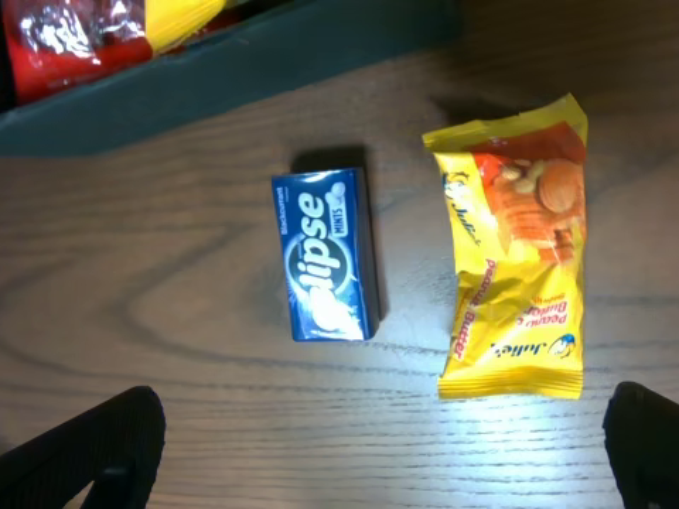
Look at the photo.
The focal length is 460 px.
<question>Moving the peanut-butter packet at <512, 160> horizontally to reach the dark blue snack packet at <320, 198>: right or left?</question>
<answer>Left</answer>
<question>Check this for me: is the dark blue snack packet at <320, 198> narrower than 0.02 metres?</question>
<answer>No</answer>
